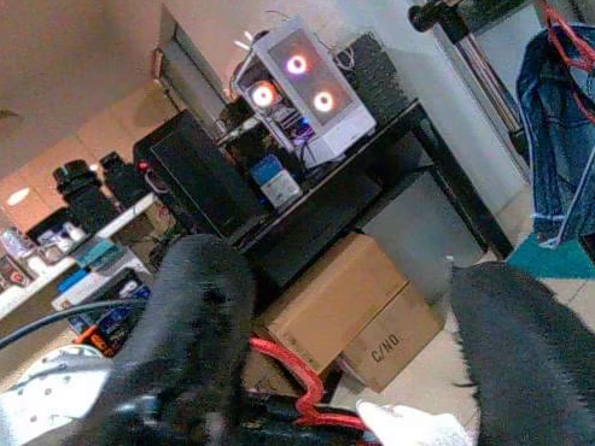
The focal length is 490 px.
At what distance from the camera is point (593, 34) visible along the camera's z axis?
46.7 cm

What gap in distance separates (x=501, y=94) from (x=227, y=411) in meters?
0.565

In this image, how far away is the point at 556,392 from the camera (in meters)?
0.062

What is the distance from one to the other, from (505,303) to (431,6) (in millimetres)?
575

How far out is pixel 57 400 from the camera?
279mm

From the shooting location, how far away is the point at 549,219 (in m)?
0.518

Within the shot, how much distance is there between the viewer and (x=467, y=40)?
1.832 feet

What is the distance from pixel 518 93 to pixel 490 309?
547 mm

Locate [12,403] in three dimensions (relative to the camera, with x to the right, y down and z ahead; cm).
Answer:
(-16.3, 10.4, 28.3)

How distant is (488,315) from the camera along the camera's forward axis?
82mm

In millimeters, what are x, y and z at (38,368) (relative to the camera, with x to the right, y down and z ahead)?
(-157, 88, 299)

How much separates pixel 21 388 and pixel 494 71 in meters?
0.543

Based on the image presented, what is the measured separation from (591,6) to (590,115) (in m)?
0.808

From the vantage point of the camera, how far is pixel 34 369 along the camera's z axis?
30.0cm

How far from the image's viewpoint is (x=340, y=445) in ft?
0.859

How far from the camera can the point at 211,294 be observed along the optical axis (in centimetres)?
8.1

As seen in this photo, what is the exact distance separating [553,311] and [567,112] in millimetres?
558

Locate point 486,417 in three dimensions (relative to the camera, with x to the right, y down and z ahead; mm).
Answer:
(31, 32, 77)
